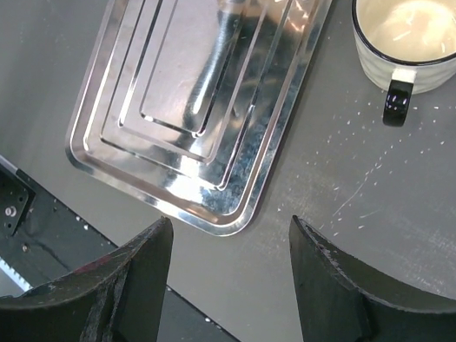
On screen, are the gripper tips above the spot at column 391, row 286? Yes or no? Yes
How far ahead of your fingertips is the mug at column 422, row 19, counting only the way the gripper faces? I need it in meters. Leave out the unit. 0.208
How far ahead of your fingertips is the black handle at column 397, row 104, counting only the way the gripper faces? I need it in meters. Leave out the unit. 0.104
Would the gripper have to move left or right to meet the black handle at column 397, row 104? right
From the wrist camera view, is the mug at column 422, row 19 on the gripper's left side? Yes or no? No
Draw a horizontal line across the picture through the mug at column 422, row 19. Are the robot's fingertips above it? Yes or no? No
